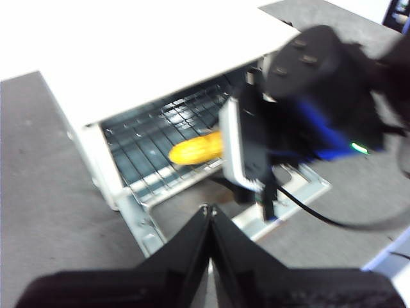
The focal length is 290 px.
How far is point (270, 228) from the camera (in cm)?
44.7
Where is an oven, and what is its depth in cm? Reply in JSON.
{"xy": [160, 52], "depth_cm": 39.9}
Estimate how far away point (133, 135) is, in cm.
52.1
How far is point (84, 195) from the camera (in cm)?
49.0
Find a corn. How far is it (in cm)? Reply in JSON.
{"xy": [195, 148], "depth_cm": 42.2}
